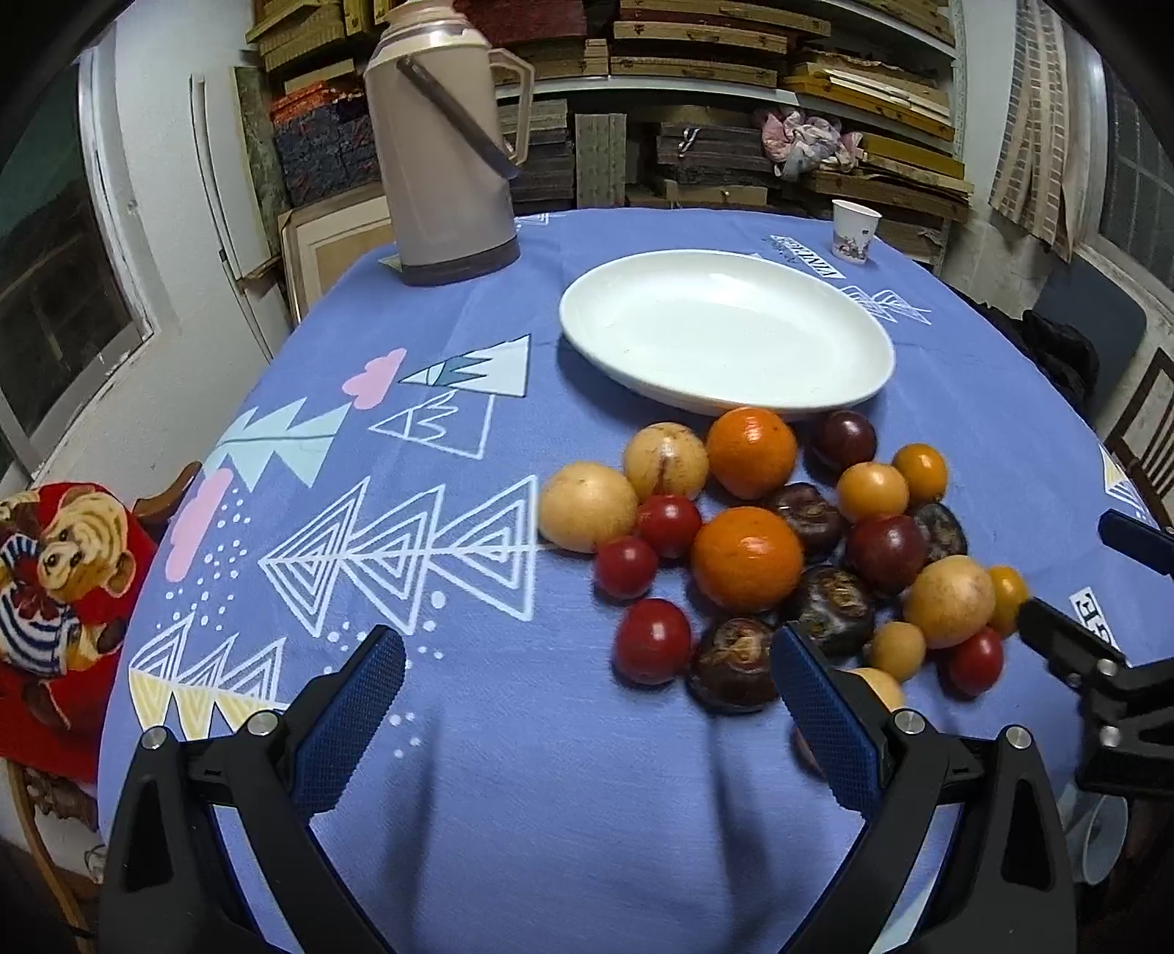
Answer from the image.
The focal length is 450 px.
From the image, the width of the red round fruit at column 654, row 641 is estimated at 2.9 cm.
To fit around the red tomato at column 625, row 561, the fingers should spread 2.5 cm.
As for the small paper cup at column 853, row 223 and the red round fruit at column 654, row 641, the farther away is the small paper cup.
